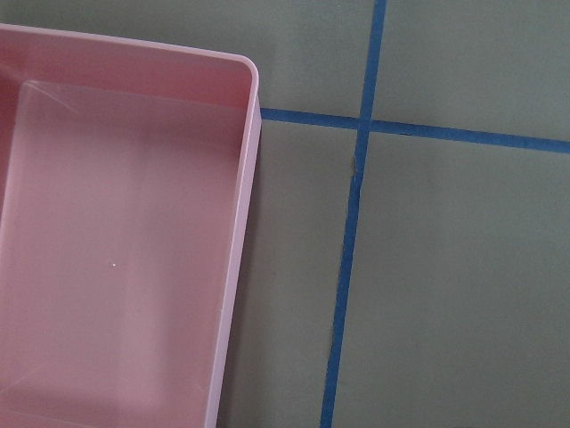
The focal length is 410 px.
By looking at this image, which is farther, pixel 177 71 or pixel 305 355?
pixel 305 355

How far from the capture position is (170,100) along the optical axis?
0.370m

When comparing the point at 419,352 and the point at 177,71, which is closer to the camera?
the point at 177,71

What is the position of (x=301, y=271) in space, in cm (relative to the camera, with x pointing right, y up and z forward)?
(1.4, -5.2, 36.7)

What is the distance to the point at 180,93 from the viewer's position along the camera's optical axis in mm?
352

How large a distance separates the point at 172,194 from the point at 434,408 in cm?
29.9

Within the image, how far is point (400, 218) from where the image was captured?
1.187ft

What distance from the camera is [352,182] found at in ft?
1.194

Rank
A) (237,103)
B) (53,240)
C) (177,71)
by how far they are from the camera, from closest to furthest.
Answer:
1. (177,71)
2. (237,103)
3. (53,240)

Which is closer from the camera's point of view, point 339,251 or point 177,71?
point 177,71

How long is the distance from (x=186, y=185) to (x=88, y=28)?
0.557 feet

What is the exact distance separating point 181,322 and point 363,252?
0.175 m

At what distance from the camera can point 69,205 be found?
14.80 inches

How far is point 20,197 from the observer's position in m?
0.378

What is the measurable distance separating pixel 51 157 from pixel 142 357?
0.656 feet

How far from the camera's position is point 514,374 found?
0.357 m

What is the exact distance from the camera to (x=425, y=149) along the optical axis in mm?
360

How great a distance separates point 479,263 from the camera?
358 millimetres

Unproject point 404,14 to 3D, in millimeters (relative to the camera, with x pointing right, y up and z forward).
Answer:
(104, 173, 361)

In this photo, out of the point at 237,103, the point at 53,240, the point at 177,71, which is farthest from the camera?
the point at 53,240

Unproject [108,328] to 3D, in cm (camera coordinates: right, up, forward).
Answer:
(-16.2, -10.5, 37.4)

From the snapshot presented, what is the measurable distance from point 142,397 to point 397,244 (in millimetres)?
268

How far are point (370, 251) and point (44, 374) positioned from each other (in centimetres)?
31.9
